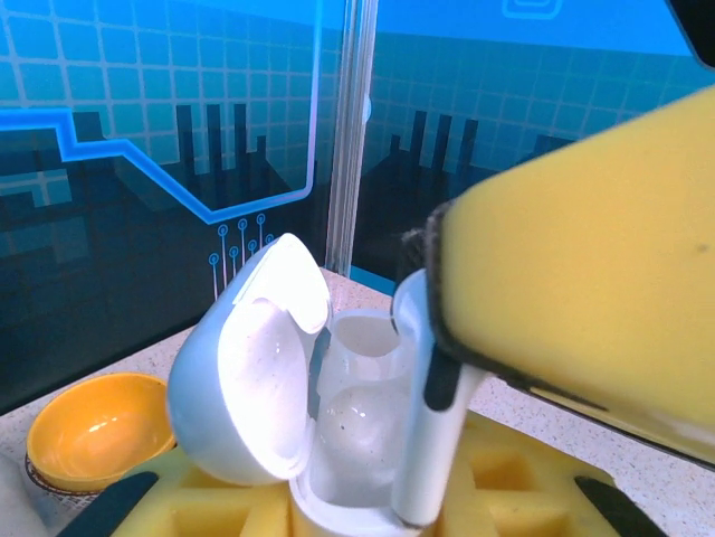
1. 40 millimeters: is the point at (270, 303) farther than that from the camera? Answer in JSON.
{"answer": true}
2. which one is more distant the point at (345, 227) or the point at (530, 442)
Answer in JSON.
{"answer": "point at (345, 227)"}
3. Give me the depth of the point at (530, 176). (in mm) Answer in JSON.
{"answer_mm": 38}
4. Does the point at (310, 297) fall at a range of less than 48 millimeters from the camera? Answer in JSON.
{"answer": false}
5. Estimate how far from the lens the point at (236, 44) is. (in mm) Answer in JSON.
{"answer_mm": 542}
